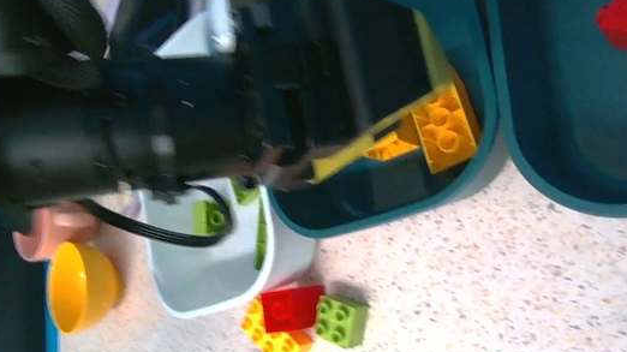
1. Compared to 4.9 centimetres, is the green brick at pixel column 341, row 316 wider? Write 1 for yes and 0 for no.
0
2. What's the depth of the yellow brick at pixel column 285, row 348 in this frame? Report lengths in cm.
The camera is separated from the yellow brick at pixel column 285, row 348 by 37.4 centimetres.
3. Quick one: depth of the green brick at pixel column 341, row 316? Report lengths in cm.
Measured from the camera, the green brick at pixel column 341, row 316 is 34.1 centimetres away.
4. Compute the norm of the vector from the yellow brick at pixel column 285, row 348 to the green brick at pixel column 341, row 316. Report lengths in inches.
Measured point to point, the yellow brick at pixel column 285, row 348 and the green brick at pixel column 341, row 316 are 2.5 inches apart.
